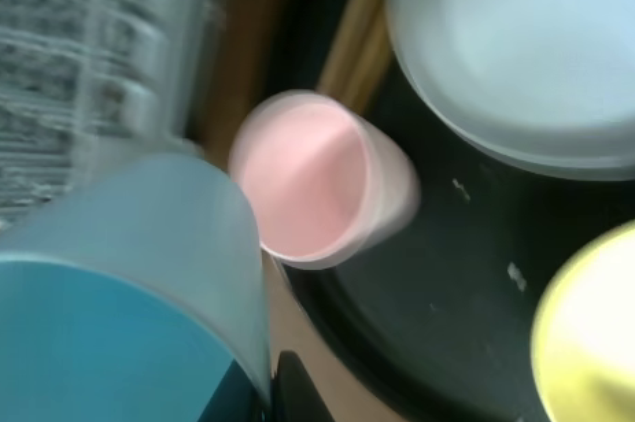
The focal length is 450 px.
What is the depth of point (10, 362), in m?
0.108
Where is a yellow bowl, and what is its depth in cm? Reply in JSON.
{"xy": [621, 318], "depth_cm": 20.1}
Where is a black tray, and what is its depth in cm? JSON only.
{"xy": [421, 310], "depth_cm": 25.7}
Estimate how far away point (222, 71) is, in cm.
34.3
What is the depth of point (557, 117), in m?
0.213
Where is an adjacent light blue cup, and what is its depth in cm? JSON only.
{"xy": [52, 348], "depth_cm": 11.6}
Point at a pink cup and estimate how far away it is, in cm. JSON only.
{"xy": [322, 174], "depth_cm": 22.3}
